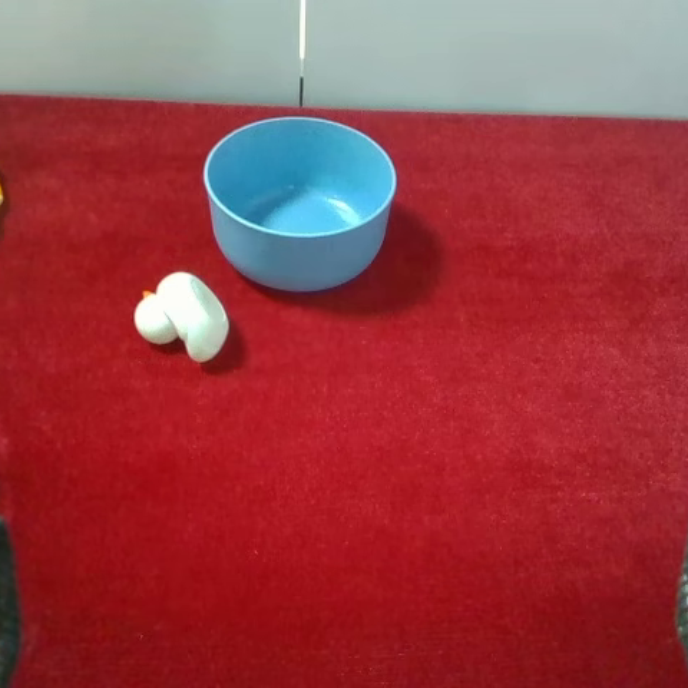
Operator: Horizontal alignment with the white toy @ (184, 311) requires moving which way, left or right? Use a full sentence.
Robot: Horizontally, the white toy @ (184, 311) is offset from the gripper to the left.
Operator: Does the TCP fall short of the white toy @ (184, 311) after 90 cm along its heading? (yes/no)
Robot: no
